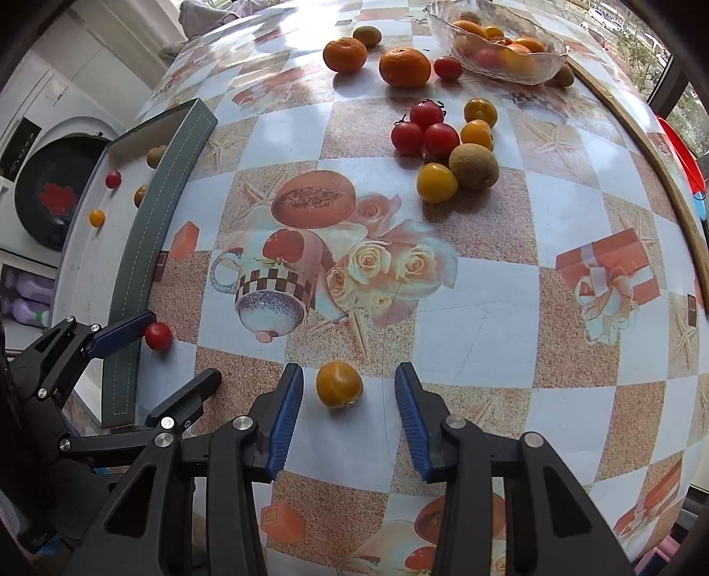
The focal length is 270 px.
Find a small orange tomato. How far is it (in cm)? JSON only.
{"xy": [339, 383], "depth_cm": 11.6}
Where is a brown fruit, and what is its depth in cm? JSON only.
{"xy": [472, 166], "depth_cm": 11.5}
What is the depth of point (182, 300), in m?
0.166
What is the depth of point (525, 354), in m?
0.113
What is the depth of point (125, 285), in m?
0.149
